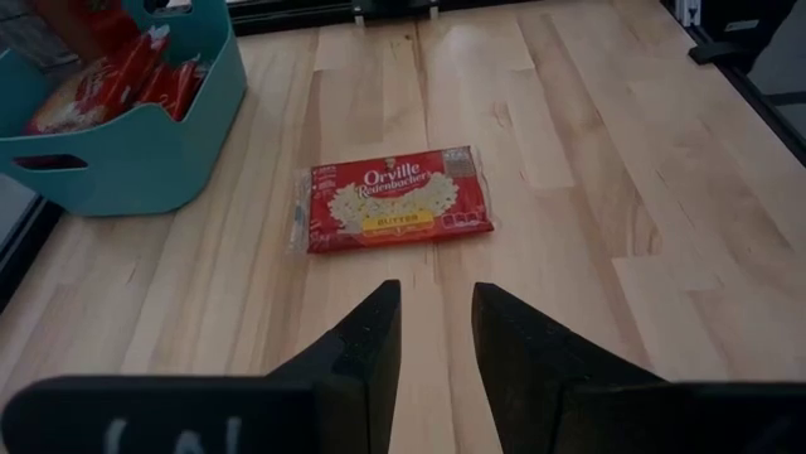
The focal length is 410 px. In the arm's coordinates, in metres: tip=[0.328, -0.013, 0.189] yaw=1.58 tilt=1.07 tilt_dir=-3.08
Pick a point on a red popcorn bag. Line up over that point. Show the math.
Red popcorn bag: at (401, 199)
Going straight down, the gripper lands: below the image
Gap right in the image ≈ -0.032 m
Gap up in the image ≈ 0.205 m
Image right, in the arm's axes = (cos(yaw), sin(yaw)) = (cos(1.58), sin(1.58)) = (-0.009, 1.000)
Image up, in the arm's axes = (-sin(yaw), cos(yaw)) = (-1.000, -0.009)
Move = gap right · image right + gap up · image up = -0.032 · (-0.009, 1.000) + 0.205 · (-1.000, -0.009) = (-0.205, -0.034) m
New position = tip + move = (0.328, -0.013) + (-0.205, -0.034) = (0.123, -0.047) m
Distance to move = √((-0.205)² + (-0.034)²) = 0.208 m
Lined up before moving (within 0.02 m)? 0.208 ≥ 0.02, so no
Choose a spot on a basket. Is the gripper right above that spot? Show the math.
Basket: at (149, 153)
Going straight down, the gripper lands: below the image
Gap right in the image ≈ -0.241 m
Gap up in the image ≈ 0.220 m
Image right, in the arm's axes = (cos(yaw), sin(yaw)) = (cos(1.58), sin(1.58)) = (-0.009, 1.000)
Image up, in the arm's axes = (-sin(yaw), cos(yaw)) = (-1.000, -0.009)
Move = gap right · image right + gap up · image up = -0.241 · (-0.009, 1.000) + 0.220 · (-1.000, -0.009) = (-0.218, -0.243) m
New position = tip + move = (0.328, -0.013) + (-0.218, -0.243) = (0.110, -0.256) m
Distance to move = √((-0.218)² + (-0.243)²) = 0.326 m
Lined up (within 0.02 m)? 0.326 ≥ 0.02, so no
